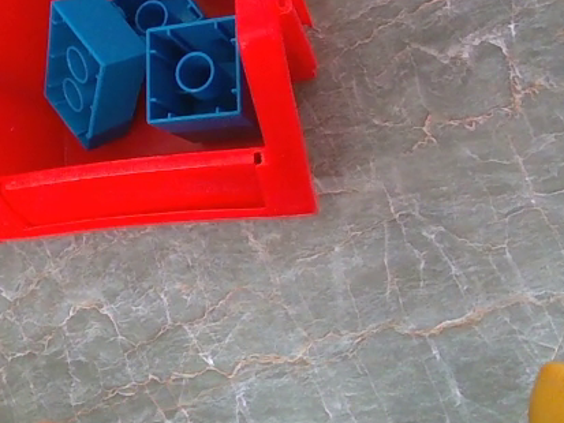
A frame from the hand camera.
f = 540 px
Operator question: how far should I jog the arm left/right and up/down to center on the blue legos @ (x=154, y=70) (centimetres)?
3.5 centimetres to the left and 3.1 centimetres up in the gripper frame.
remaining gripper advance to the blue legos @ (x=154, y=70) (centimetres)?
10.3 centimetres more.
